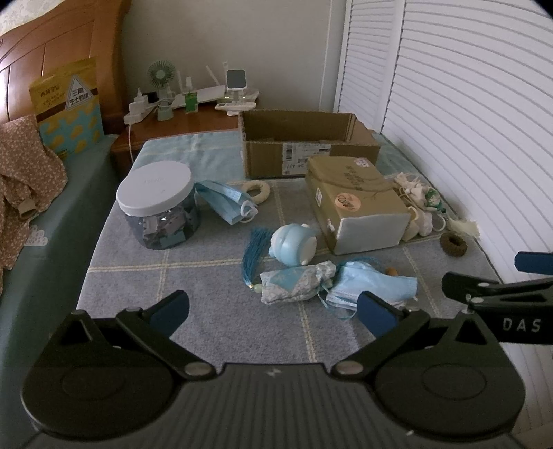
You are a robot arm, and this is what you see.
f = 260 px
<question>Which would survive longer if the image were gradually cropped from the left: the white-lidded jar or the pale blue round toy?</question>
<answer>the pale blue round toy</answer>
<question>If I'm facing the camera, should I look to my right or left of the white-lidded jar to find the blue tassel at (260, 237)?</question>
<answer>left</answer>
